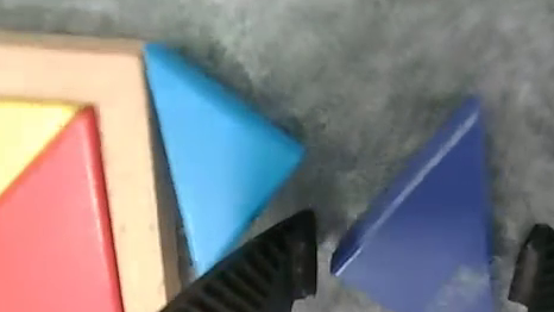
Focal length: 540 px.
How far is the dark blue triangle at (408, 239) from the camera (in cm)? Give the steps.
True span ~ 3.2 cm
Opposite edges: (341, 244), (490, 233)
Apparent span = sqrt((490 - 341)**2 + (244 - 233)**2) = 149 px
Distance = focal length * true span / apparent span = 540 * 3.2 / 149 = 11.6 cm
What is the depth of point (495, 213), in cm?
11.7
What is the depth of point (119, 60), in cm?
9.9
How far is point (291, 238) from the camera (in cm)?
11.0
